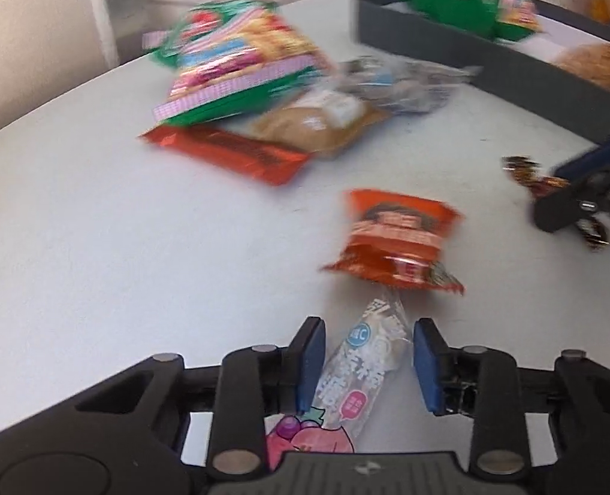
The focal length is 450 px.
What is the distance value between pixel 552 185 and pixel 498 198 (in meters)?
0.033

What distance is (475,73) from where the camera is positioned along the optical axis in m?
0.302

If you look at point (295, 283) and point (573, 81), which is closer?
point (295, 283)

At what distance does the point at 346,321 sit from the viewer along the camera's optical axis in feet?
0.601

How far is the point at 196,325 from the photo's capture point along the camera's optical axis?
0.189 meters

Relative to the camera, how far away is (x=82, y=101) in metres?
0.361

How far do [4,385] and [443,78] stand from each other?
0.317 metres

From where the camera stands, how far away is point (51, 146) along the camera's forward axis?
0.311m

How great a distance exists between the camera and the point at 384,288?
0.629 ft

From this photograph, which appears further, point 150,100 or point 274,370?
point 150,100

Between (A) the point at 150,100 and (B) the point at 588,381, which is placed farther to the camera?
(A) the point at 150,100

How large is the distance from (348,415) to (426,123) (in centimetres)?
20.8

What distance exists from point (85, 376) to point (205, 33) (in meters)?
0.213

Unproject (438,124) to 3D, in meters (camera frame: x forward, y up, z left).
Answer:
(0.278, 0.082, -0.087)

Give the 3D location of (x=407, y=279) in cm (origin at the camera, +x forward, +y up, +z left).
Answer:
(16.8, -1.2, -3.9)

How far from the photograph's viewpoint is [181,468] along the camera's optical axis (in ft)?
0.197

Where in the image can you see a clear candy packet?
(365,358)

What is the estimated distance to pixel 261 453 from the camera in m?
0.066
